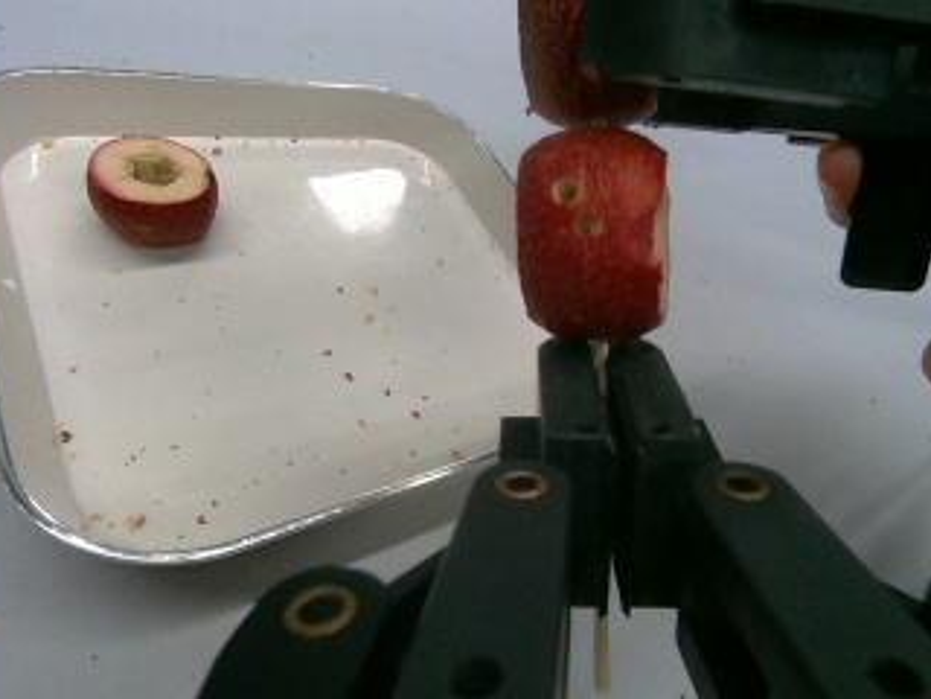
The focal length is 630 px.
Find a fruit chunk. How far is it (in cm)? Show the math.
Pixel: (592, 173)
Opposite edges: (592, 129), (592, 339)
Apparent size = 339 - 129 = 210 px
True size ≈ 2.8 cm
Depth = focal length * true size / apparent size = 630 * 2.8 / 210 = 8.4 cm
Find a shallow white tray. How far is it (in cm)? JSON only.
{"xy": [248, 380], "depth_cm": 15.2}
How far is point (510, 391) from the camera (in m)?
0.18
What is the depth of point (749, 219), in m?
0.32
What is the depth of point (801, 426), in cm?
22.9
